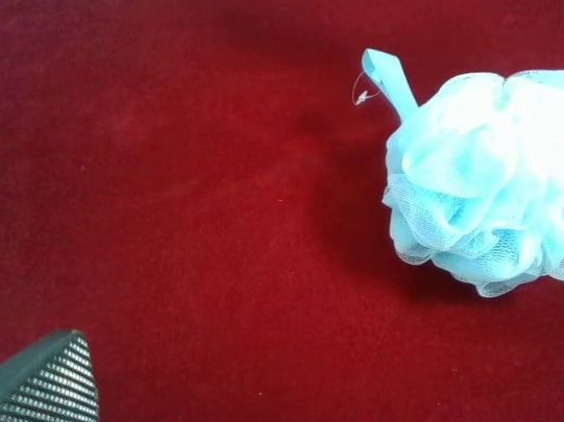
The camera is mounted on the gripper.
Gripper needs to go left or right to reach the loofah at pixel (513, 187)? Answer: The loofah at pixel (513, 187)? right.
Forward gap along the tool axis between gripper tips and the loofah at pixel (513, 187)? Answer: About 205 mm, forward only.
